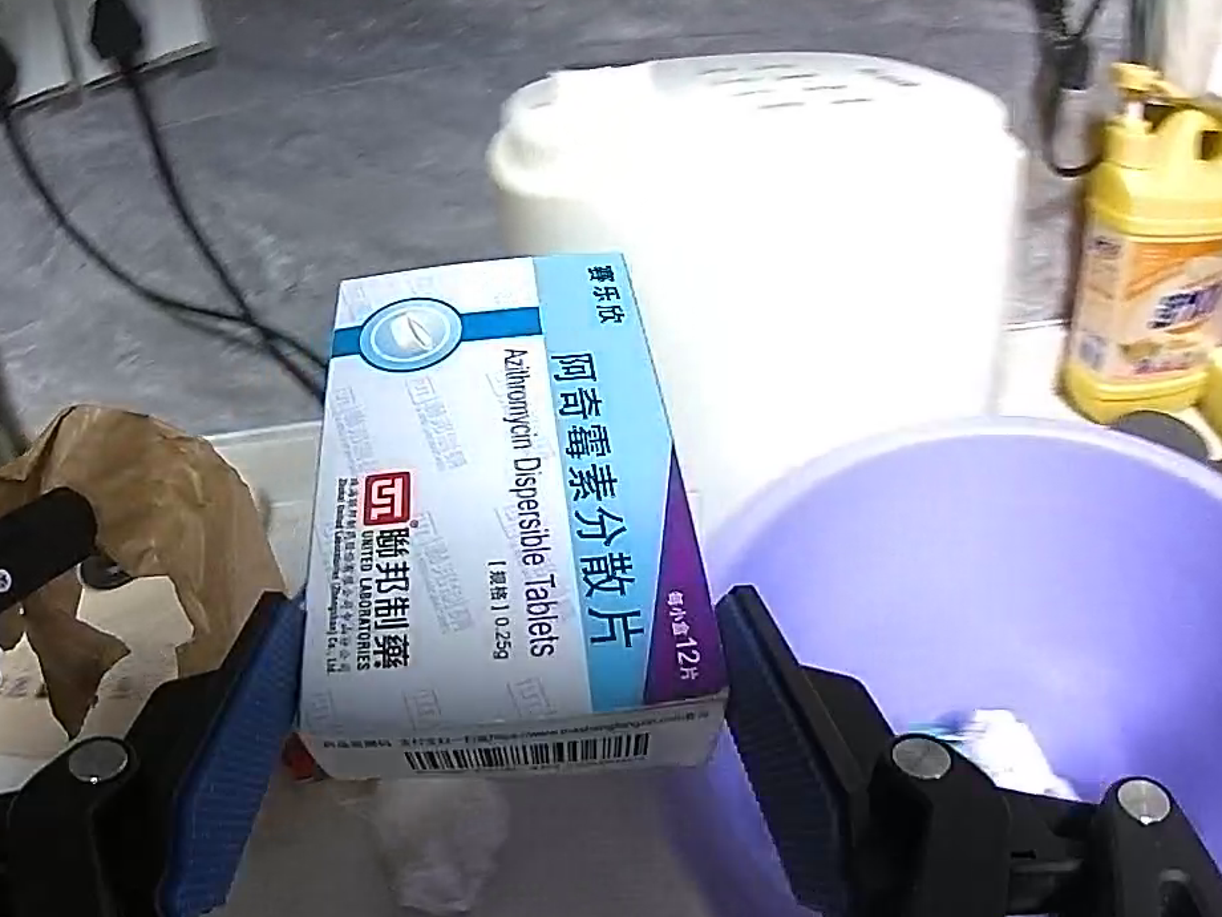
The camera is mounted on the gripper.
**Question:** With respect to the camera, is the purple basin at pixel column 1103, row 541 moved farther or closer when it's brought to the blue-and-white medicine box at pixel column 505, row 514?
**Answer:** Closer.

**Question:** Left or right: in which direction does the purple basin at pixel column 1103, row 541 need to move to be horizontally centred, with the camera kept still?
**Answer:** Left.

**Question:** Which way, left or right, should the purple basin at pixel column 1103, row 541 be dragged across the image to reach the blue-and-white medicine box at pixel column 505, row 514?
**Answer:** Left.

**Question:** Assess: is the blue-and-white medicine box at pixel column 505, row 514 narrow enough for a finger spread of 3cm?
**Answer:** No.

